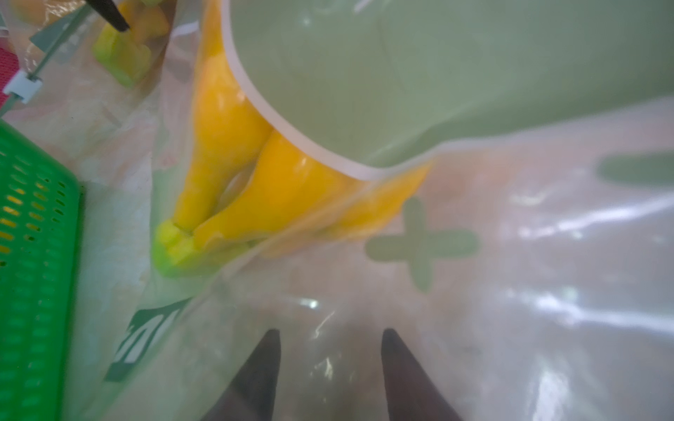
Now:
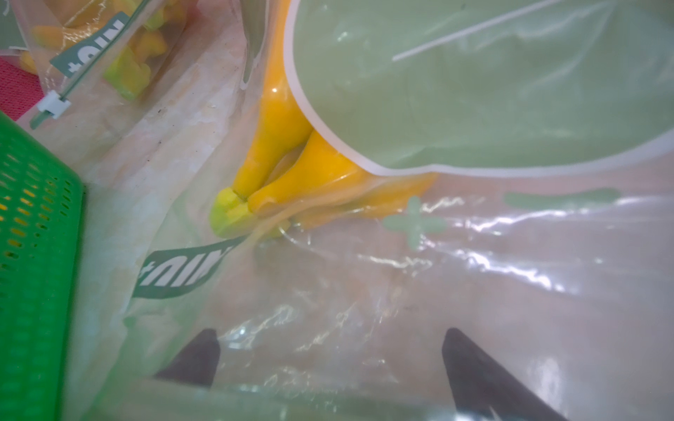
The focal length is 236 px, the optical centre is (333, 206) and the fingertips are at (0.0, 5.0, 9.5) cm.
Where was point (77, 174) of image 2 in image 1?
[73, 174]
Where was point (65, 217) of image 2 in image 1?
[59, 224]
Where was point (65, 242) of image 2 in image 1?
[59, 254]
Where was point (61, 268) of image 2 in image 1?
[56, 284]
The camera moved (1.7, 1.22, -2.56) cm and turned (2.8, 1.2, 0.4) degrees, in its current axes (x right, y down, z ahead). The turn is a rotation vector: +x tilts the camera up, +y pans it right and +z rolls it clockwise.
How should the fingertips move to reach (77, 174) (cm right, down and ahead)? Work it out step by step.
Match in image 1: (73, 174)
Lens distortion: small
Corrected for the turn = (73, 174) rotated by (-2.8, -1.2, -0.4) degrees = (63, 187)
Parallax in x = 63 - 77 = -14 px
Pixels from centre = 63 - 333 = -270 px
Depth = (focal length * move right - pixels from centre * move ahead) / parallax = (236 * 1.7 - (-270) * (-2.56)) / (-14) = (401.2 - 691.2) / (-14) = -290 / (-14) = 20.7 cm
Right of the camera ≈ -22.6 cm
Down from the camera ≈ -2.6 cm
From the fingertips = (right, down, depth) - fingertips = (-22.6, -2.6, 20.7) - (0.0, 5.0, 9.5) = (-22.6, -7.6, 11.2) cm
Between the fingers? no
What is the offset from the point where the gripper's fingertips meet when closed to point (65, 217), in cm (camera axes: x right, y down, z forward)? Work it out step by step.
Match in image 1: (59, 224)
Lens distortion: small
Corrected for the turn = (59, 224) rotated by (-2.8, -1.2, -0.4) degrees = (46, 238)
Parallax in y = 238 - 217 = 21 px
Pixels from centre = 238 - 206 = 32 px
Depth = (focal length * move down - pixels from centre * move ahead) / parallax = (236 * 1.22 - 32 * (-2.56)) / 21 = (287.92 - (-81.92)) / 21 = 369.84 / 21 = 17.6 cm
Right of the camera = (x - centre x) * depth / focal length = (65 - 333) * 17.6 / 236 = -20.0 cm
Down from the camera = (y - centre y) * depth / focal length = (217 - 206) * 17.6 / 236 = 0.8 cm
From the fingertips = (right, down, depth) - fingertips = (-20.0, 0.8, 17.6) - (0.0, 5.0, 9.5) = (-20.0, -4.2, 8.1) cm
Between the fingers? no
